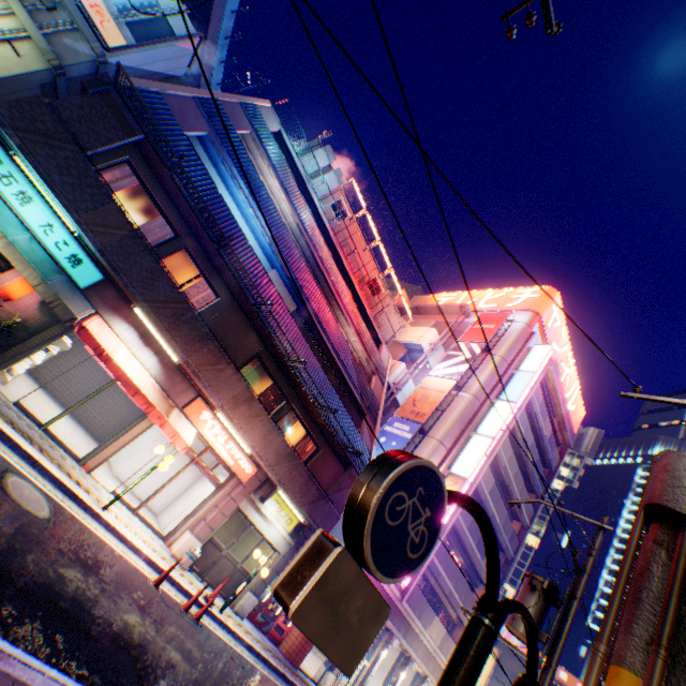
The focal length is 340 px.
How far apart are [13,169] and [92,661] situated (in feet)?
38.0

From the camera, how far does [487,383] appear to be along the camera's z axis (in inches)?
980

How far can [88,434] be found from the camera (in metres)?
15.4

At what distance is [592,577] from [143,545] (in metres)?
71.6

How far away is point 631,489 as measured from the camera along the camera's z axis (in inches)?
2483

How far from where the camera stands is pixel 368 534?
4.60ft

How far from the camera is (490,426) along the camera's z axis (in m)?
23.2

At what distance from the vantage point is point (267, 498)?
47.5ft

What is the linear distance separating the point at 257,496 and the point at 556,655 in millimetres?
10722

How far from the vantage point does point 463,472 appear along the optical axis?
2117 centimetres

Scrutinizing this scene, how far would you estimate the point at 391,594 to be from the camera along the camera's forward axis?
19438mm

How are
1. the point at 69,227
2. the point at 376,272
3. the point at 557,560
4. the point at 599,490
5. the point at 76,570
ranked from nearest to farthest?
the point at 76,570 < the point at 69,227 < the point at 376,272 < the point at 557,560 < the point at 599,490

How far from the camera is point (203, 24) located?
29.3 metres

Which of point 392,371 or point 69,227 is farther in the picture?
point 392,371

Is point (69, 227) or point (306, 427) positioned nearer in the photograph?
point (69, 227)

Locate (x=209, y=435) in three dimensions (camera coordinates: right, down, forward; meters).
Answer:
(-5.03, 3.49, 12.92)

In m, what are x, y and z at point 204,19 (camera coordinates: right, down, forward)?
(-11.83, -27.54, 29.23)

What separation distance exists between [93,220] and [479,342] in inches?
999

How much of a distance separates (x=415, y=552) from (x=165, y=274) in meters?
11.4

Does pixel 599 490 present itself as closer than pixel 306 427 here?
No

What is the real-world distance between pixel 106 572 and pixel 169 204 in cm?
1089

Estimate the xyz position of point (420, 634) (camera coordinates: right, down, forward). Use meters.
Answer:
(4.83, 18.07, 21.30)

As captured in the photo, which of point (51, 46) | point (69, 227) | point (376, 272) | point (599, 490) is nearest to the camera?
point (69, 227)
